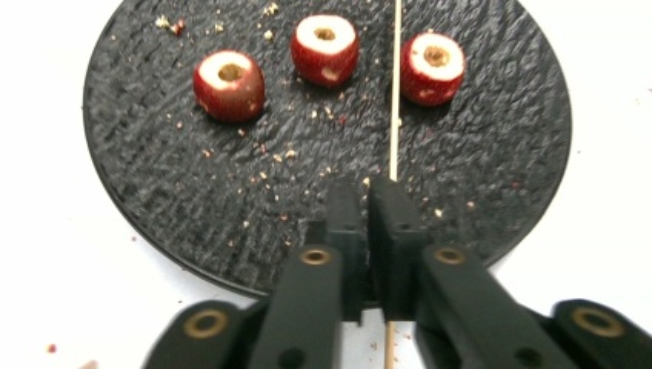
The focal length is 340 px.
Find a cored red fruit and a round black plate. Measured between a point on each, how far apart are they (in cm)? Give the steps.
Cored red fruit: at (226, 77), depth ~ 13.8 cm
Round black plate: at (211, 189), depth ~ 12.7 cm
Offset across the image ~ 4.6 cm
Depth offset = 13.8 - 12.7 = 1.1 cm
Total distance = sqrt(offset across the image**2 + depth offset**2) = sqrt(4.6**2 + 1.1**2) = 4.7 cm
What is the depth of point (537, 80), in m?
0.15
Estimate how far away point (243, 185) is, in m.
0.13
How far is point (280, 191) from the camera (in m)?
0.13
